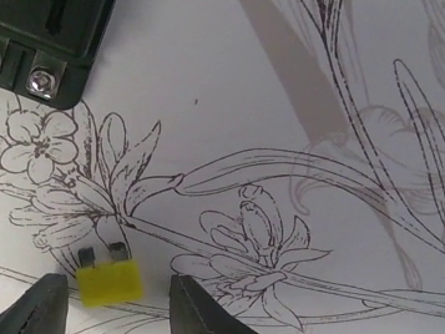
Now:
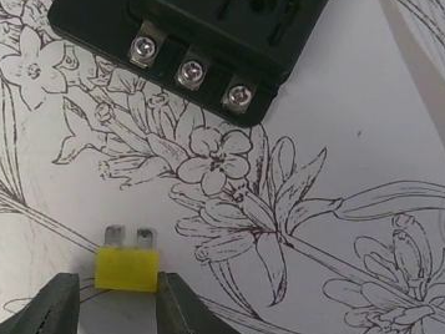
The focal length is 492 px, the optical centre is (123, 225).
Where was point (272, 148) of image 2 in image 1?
[99, 127]
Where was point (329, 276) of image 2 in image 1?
[176, 252]
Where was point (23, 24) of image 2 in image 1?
out of view
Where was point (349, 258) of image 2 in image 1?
[195, 233]
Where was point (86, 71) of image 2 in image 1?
out of view
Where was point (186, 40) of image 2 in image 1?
out of view
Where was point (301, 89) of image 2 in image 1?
[124, 56]
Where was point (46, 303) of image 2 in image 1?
on the gripper
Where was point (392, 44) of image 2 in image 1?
out of view
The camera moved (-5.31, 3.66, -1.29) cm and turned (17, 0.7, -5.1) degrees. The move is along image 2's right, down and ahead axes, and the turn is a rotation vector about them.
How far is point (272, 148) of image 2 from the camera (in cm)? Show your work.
In image 1: (99, 127)
Lens distortion: small
Without the rotation = (99, 127) rotated by (-17, -0.7, 5.1) degrees = (96, 272)
Parallax in x = 96 - 272 = -176 px
Pixels from centre = 96 - 123 = -27 px
Depth = (focal length * move right - pixels from centre * move ahead) / parallax = (492 * (-5.31) - (-27) * (-1.29)) / (-176) = (-2612.52 - 34.83) / (-176) = -2647.35 / (-176) = 15.0 cm
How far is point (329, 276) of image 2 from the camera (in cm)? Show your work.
In image 1: (176, 252)
Lens distortion: small
Without the rotation = (176, 252) rotated by (-17, -0.7, 5.1) degrees = (164, 410)
Parallax in x = 164 - 329 = -165 px
Pixels from centre = 164 - 123 = 41 px
Depth = (focal length * move right - pixels from centre * move ahead) / parallax = (492 * (-5.31) - 41 * (-1.29)) / (-165) = (-2612.52 - (-52.89)) / (-165) = -2559.63 / (-165) = 15.5 cm
